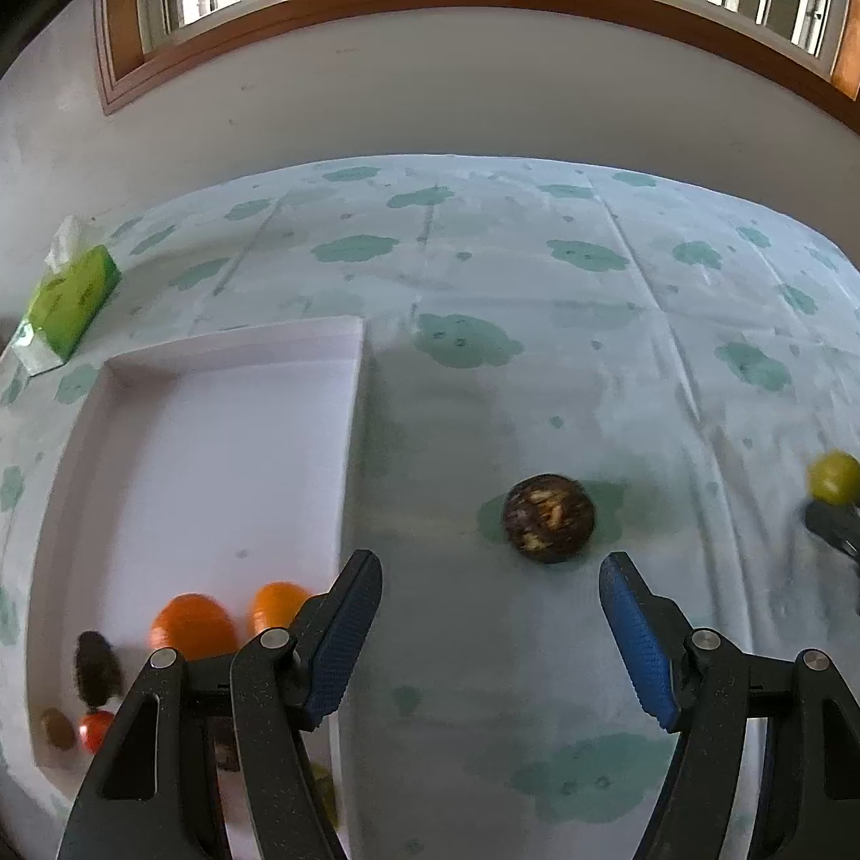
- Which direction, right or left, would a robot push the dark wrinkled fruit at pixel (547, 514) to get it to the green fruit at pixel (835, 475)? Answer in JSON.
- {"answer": "right"}
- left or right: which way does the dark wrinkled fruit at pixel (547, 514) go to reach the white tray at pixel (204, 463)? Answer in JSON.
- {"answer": "left"}
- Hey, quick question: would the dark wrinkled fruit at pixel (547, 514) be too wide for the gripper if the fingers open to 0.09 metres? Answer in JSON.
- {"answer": false}
